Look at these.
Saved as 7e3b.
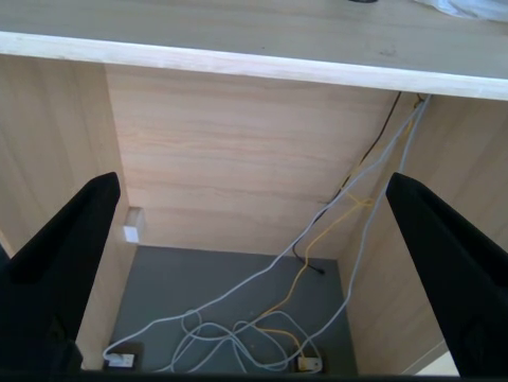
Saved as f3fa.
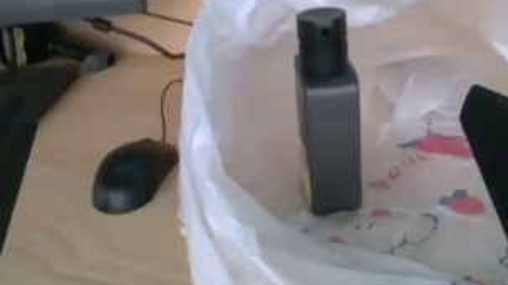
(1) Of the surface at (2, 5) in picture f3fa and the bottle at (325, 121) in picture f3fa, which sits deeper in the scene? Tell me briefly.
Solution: The surface at (2, 5) in picture f3fa is the more distant one.
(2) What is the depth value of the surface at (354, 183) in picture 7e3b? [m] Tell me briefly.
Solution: Looks like 1.002 m.
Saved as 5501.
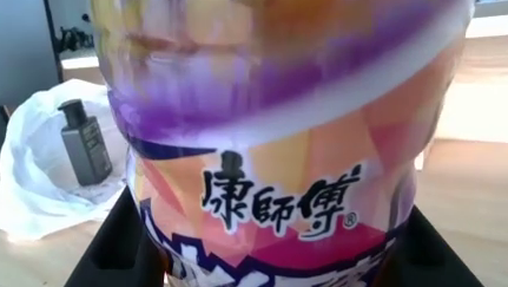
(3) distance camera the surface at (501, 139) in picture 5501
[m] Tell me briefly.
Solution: Estimated at 0.528 m.
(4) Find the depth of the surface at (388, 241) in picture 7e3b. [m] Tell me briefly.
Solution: The surface at (388, 241) in picture 7e3b sits about 0.932 m away.
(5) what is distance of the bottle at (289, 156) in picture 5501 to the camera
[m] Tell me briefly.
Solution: It's about 0.063 m away.
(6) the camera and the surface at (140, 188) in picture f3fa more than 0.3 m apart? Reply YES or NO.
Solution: YES
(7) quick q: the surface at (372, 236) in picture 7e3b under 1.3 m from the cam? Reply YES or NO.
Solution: YES
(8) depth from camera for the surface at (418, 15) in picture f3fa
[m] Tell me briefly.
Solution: The camera is 0.419 m from the surface at (418, 15) in picture f3fa.
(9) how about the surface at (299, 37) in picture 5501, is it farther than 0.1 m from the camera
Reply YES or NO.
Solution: NO
